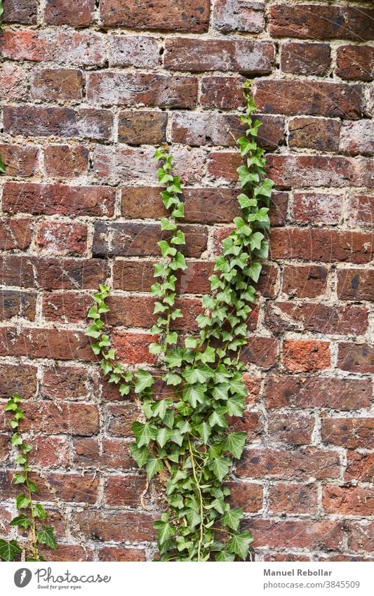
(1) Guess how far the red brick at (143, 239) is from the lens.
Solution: 126.2 centimetres
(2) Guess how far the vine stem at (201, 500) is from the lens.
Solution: 125.3 centimetres
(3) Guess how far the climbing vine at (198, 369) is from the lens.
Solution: 124.1 centimetres
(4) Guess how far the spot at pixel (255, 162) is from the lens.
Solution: 122.2 centimetres
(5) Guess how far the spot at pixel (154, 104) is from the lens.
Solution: 124.7 centimetres
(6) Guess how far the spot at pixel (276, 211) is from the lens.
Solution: 126.0 centimetres
